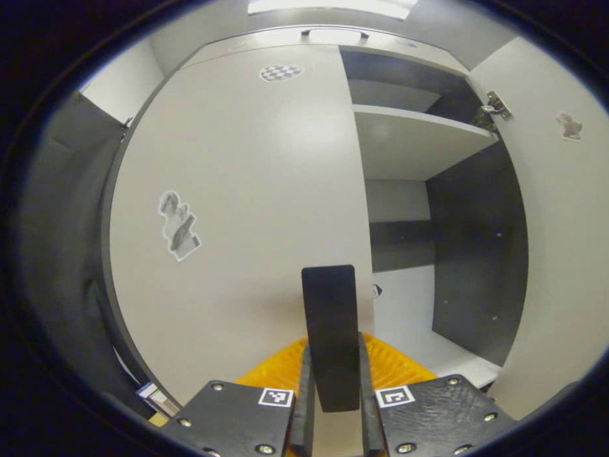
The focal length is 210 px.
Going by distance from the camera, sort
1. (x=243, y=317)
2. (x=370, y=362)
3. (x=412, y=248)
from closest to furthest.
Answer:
1. (x=370, y=362)
2. (x=243, y=317)
3. (x=412, y=248)

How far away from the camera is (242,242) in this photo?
14.3cm

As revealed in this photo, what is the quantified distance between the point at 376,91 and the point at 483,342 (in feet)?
1.896

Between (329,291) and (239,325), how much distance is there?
8.6 cm

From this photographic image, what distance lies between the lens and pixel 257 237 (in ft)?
0.468

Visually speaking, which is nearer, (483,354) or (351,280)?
(351,280)

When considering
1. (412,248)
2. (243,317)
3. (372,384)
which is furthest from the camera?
(412,248)

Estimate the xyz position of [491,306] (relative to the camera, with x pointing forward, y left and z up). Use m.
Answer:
(0.228, -0.313, -0.153)

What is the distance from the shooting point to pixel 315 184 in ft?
0.478

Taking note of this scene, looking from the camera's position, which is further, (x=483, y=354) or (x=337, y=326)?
(x=483, y=354)

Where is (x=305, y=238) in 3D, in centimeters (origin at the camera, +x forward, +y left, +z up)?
(14.1, 0.0, -0.8)

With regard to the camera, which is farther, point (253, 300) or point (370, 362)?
point (253, 300)

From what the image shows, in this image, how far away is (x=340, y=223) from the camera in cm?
14.1

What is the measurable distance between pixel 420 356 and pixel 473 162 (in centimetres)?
45.8

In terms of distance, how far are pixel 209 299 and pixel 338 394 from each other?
11.6 centimetres

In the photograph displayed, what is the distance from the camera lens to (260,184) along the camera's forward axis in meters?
0.147

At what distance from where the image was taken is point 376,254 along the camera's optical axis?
0.427m

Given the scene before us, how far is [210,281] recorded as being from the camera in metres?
0.140

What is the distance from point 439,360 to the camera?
11.04 inches

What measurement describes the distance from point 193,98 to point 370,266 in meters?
0.259

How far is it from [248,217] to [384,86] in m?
0.355

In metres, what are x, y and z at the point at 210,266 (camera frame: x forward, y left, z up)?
(0.141, 0.070, -0.031)

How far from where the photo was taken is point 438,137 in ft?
0.749
